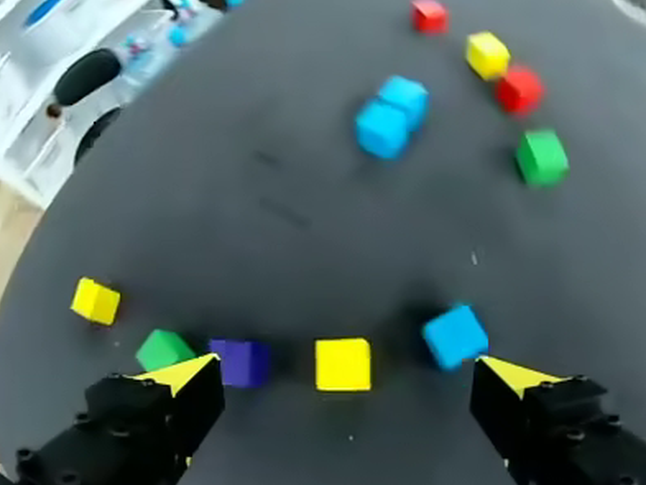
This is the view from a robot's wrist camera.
Q: is pixel 472,296 more distant from the lens than pixel 145,217
A: No
Q: the flat-sitting yellow cube at pixel 342,362 further than 100 mm from cam
A: Yes
Q: What distance separates pixel 73,234 from the flat-sitting yellow cube at pixel 342,362?
A: Roughly 334 mm
Q: Depth estimate for pixel 73,234, please.
A: Roughly 322 mm
